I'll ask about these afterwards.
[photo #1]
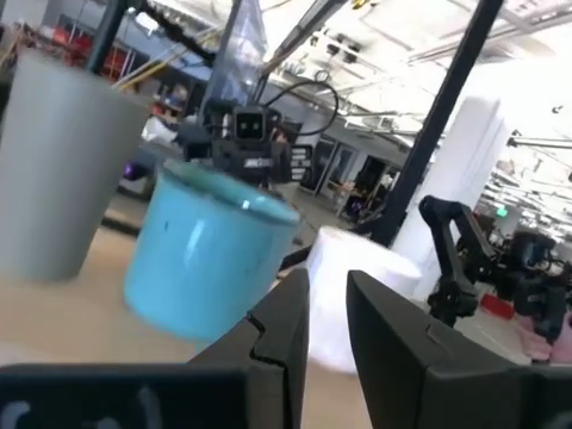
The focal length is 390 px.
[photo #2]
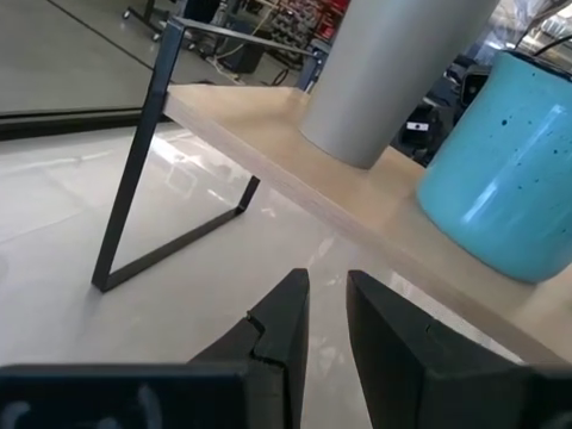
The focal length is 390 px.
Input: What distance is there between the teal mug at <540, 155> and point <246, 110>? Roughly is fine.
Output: approx. 17 cm
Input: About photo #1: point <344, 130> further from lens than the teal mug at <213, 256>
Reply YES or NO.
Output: YES
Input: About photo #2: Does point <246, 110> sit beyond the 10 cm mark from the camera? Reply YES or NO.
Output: YES
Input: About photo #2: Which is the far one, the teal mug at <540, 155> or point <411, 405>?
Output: the teal mug at <540, 155>
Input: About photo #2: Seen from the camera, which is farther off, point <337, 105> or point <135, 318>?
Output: point <135, 318>
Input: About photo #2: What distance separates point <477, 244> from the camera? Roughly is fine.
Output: approx. 22 cm
